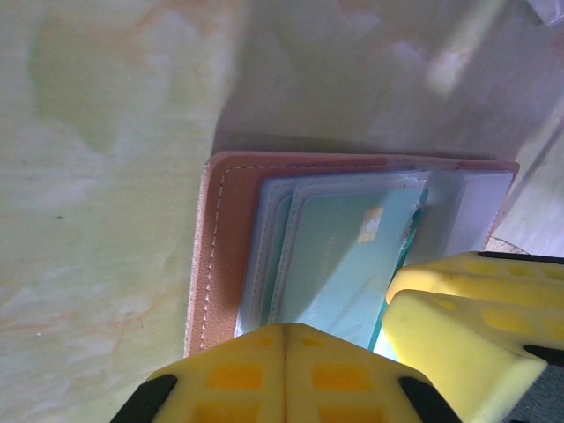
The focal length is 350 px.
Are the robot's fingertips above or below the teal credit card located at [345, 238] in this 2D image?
In the 2D image, the robot's fingertips are below the teal credit card located at [345, 238].
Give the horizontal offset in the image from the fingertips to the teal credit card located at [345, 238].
Just about 1.7 centimeters to the right.
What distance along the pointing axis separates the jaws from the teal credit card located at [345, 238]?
Approximately 1.4 centimeters.
